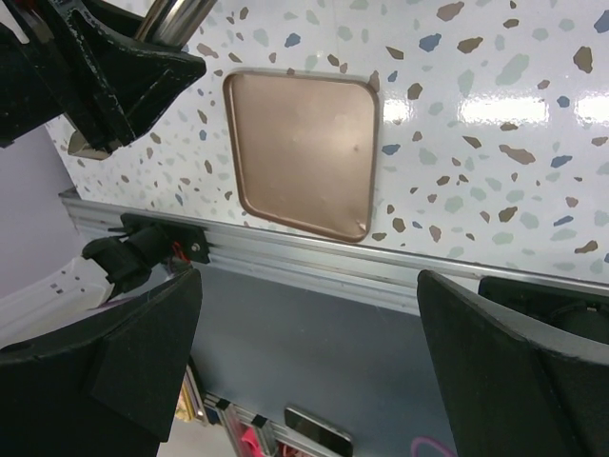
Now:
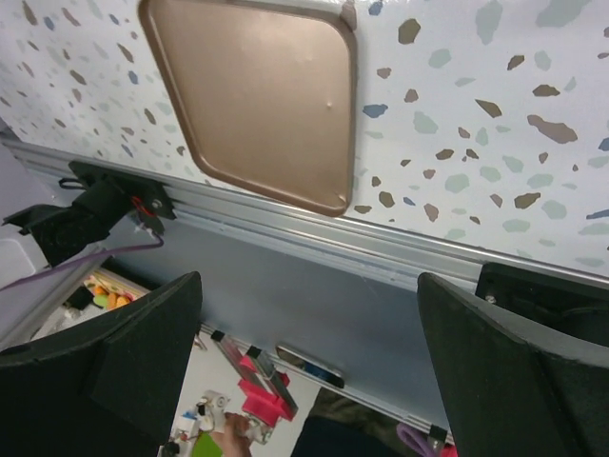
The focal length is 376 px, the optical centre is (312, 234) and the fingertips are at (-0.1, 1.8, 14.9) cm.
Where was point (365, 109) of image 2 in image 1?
[384, 148]
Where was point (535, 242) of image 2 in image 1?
[519, 252]
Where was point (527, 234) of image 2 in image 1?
[512, 245]
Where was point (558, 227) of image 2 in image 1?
[534, 235]
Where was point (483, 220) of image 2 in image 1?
[477, 236]
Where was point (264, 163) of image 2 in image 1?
[298, 200]
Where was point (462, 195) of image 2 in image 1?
[459, 215]
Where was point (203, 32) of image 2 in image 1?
[267, 98]
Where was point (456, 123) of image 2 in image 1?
[450, 154]
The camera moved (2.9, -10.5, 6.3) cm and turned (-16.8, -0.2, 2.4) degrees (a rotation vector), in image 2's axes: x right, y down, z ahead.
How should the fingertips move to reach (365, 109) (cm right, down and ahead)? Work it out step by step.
Same point in image 1: (384, 148)
Lens distortion: small
With the camera's turn undone = (384, 148) rotated by (16.8, 0.2, -2.4) degrees = (388, 16)
Parallax in y = 16 − 109 = -93 px
Pixels from centre = 16 − 234 = -218 px
Depth = (focal length × move down − pixels from centre × move ahead) / parallax = (376 × (-10.5) − (-218) × 6.3) / (-93) = (-3948 − (-1373.4)) / (-93) = -2574.6 / (-93) = 27.7 cm
Right of the camera = (x − centre x) × depth / focal length = (365 − 312) × 27.7 / 376 = 3.9 cm
Down from the camera = (y − centre y) × depth / focal length = (109 − 234) × 27.7 / 376 = -9.2 cm
From the fingertips = (right, down, depth) − fingertips = (3.9, -9.2, 27.7) − (-0.1, 1.8, 14.9) = (4.0, -11.0, 12.8) cm
Between the fingers? no
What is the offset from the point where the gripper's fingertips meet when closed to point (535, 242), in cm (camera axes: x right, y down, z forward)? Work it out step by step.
Same point in image 1: (519, 252)
Lens distortion: small
With the camera's turn undone = (519, 252) rotated by (16.8, 0.2, -2.4) degrees = (526, 131)
Parallax in y = 131 − 242 = -111 px
Pixels from centre = 131 − 234 = -103 px
Depth = (focal length × move down − pixels from centre × move ahead) / parallax = (376 × (-10.5) − (-103) × 6.3) / (-111) = (-3948 − (-648.9)) / (-111) = -3299.1 / (-111) = 29.7 cm
Right of the camera ≈ 17.9 cm
Down from the camera ≈ 0.6 cm
From the fingertips = (right, down, depth) − fingertips = (17.9, 0.6, 29.7) − (-0.1, 1.8, 14.9) = (18.0, -1.2, 14.8) cm
Between the fingers? no
